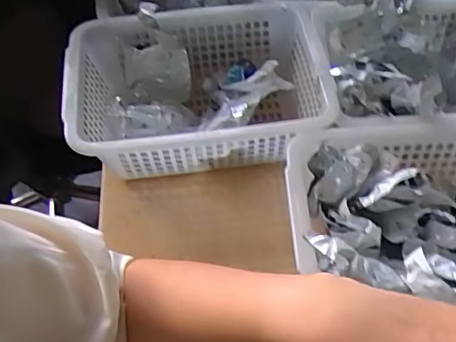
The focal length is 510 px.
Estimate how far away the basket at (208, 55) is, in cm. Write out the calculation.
Endpoints: (61, 107), (333, 79)
Actual size ≈ 30.4 cm
Apparent size = √((333 − 61)² + (107 − 79)²) = 273 px
Distance from the camera = focal length × actual size ÷ apparent size = 510 × 30.4 ÷ 273 = 56.8 cm
